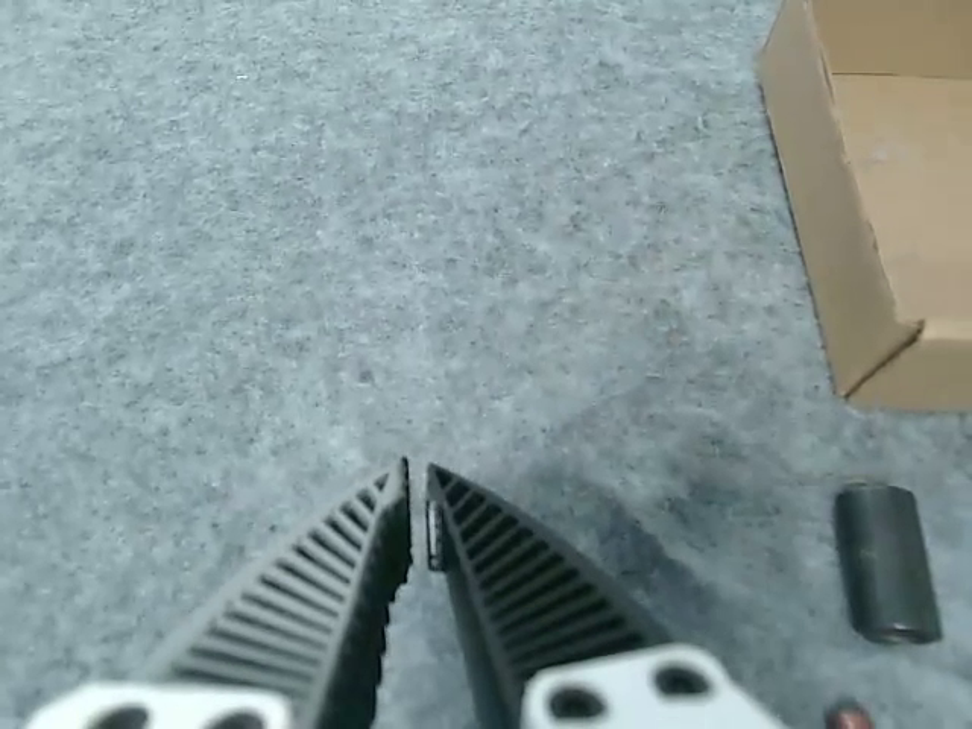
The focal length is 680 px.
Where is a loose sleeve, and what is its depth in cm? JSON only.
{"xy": [886, 562], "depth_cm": 16.3}
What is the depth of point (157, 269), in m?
0.229
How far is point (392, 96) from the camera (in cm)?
26.9
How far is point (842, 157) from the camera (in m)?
0.195
